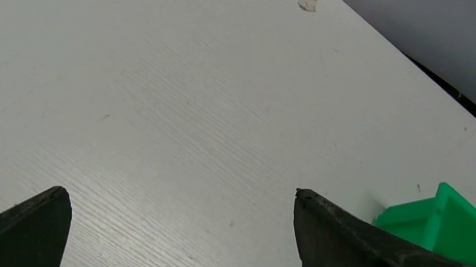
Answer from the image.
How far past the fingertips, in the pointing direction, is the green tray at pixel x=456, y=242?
Roughly 11.5 cm ahead of the tips.
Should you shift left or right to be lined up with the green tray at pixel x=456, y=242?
Hmm, right.
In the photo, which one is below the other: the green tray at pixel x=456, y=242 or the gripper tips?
The green tray at pixel x=456, y=242 appears below the gripper tips in the photo.
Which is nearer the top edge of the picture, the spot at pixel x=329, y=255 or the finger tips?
The finger tips are closer to the top edge than the spot at pixel x=329, y=255.
